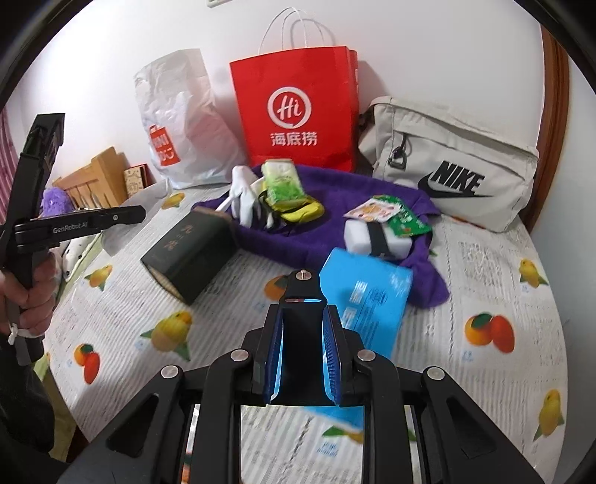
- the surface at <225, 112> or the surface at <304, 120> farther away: the surface at <225, 112>
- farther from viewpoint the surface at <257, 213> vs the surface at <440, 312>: the surface at <257, 213>
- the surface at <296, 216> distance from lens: 32.6cm
